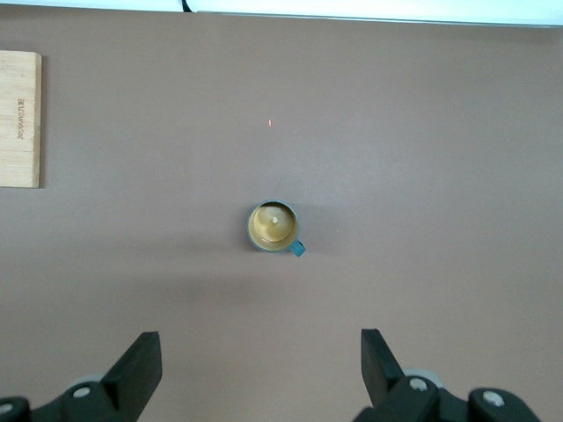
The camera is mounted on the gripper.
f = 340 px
**Question:** Given the gripper's current pointing direction, how far ahead of the fingertips is the handle, in metres? Format: JSON
**Answer:** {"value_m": 0.435}

**Question:** left or right for the handle
Format: JSON
**Answer:** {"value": "right"}

